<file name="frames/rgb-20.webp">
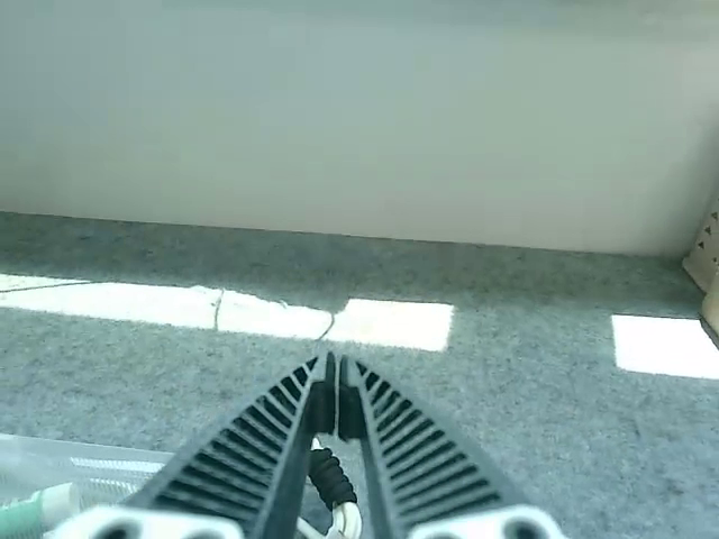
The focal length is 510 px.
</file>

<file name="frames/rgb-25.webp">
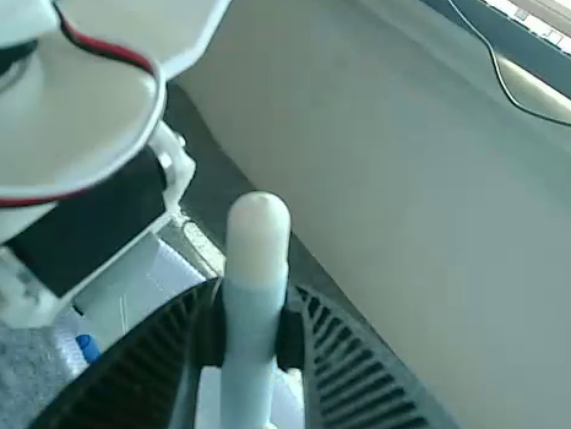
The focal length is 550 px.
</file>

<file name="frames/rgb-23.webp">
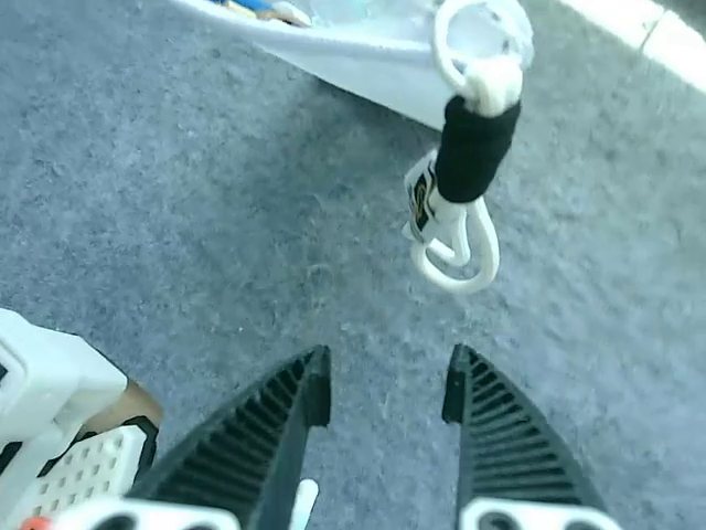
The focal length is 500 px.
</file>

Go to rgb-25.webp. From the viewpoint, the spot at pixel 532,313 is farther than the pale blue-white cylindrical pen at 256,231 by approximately 33.7 cm.
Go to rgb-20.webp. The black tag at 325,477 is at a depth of 27.0 cm.
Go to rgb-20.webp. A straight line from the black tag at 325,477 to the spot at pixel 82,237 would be 37.5 cm long.
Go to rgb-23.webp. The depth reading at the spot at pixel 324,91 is 32.5 cm.
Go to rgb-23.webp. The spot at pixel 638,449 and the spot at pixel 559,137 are 18.1 cm apart.
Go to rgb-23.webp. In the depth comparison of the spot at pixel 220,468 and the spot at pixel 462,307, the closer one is the spot at pixel 220,468.
